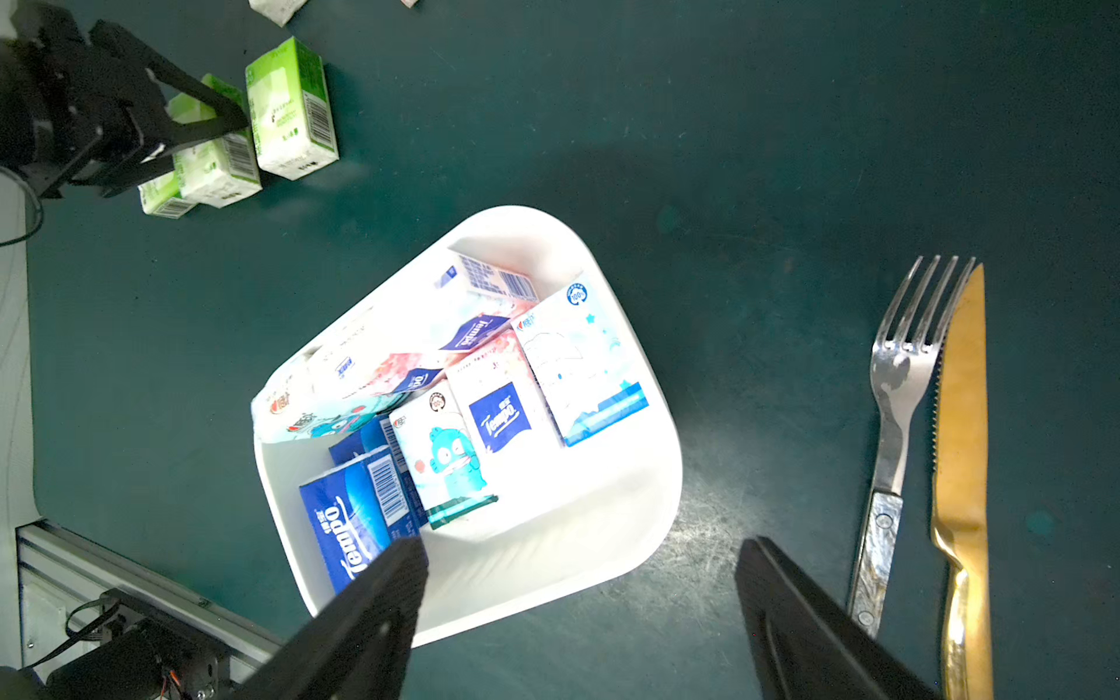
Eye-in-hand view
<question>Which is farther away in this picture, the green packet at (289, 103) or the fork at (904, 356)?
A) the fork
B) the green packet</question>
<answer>B</answer>
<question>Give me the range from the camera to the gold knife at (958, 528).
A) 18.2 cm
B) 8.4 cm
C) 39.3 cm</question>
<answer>A</answer>
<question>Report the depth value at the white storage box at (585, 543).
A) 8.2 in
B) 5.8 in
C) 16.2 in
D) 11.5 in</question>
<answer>A</answer>
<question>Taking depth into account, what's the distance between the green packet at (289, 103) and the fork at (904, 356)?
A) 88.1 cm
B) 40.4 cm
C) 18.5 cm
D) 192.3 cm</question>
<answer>B</answer>
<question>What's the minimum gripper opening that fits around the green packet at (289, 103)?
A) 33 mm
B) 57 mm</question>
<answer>B</answer>
